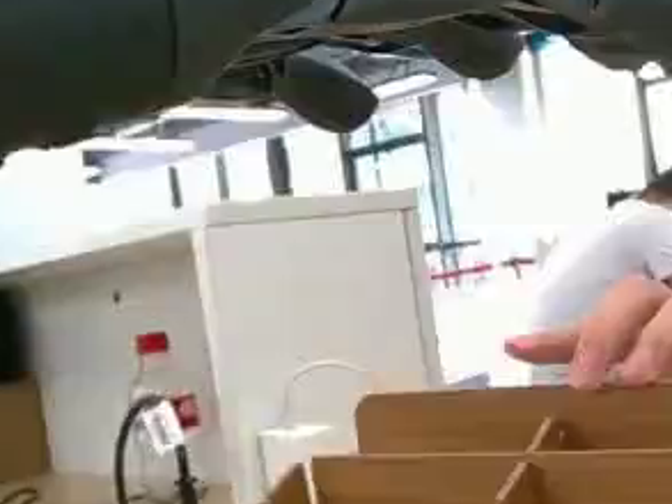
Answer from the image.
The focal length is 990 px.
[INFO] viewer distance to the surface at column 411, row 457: 36.3 cm
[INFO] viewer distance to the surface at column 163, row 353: 93.1 cm
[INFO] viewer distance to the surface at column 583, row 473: 31.1 cm
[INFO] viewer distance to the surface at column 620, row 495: 30.4 cm
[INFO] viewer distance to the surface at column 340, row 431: 63.3 cm
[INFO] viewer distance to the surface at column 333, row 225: 71.3 cm
